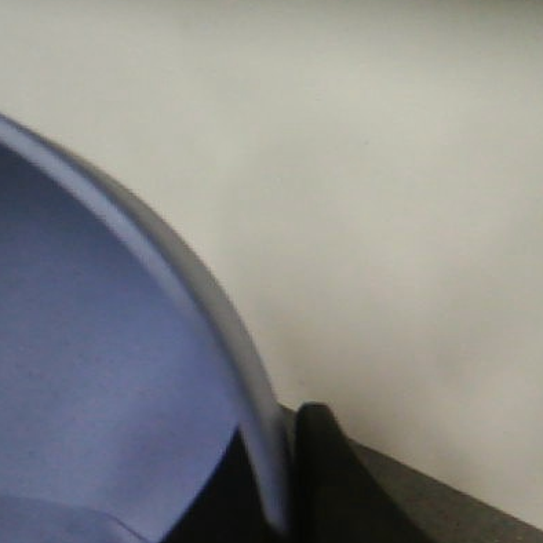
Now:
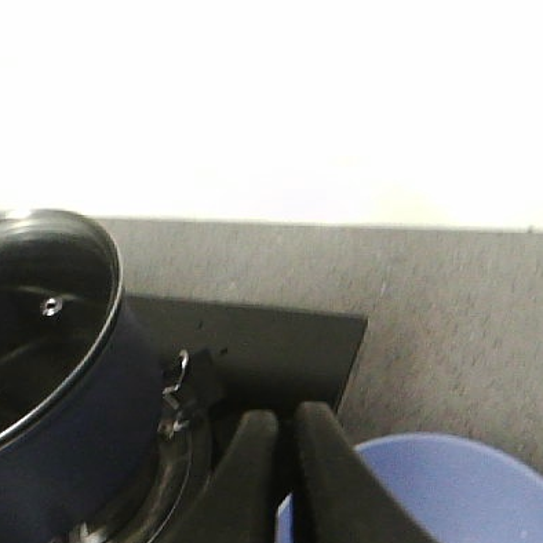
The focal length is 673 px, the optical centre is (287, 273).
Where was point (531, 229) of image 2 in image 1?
out of view
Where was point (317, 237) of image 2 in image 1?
out of view
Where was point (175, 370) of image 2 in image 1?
out of view
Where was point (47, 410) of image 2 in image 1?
out of view
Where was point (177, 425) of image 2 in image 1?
out of view
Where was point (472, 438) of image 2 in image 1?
out of view
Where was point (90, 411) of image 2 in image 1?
out of view
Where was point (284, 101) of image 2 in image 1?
out of view
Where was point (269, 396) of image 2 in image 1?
out of view
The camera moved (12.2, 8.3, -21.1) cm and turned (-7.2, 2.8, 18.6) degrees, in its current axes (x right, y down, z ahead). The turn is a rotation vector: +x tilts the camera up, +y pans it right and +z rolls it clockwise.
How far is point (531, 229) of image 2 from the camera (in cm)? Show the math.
In image 1: out of view, so can't triangulate
Depth by eye: about 51.9 cm
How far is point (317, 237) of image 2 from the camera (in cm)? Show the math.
In image 1: out of view, so can't triangulate
Depth by eye: about 57.2 cm
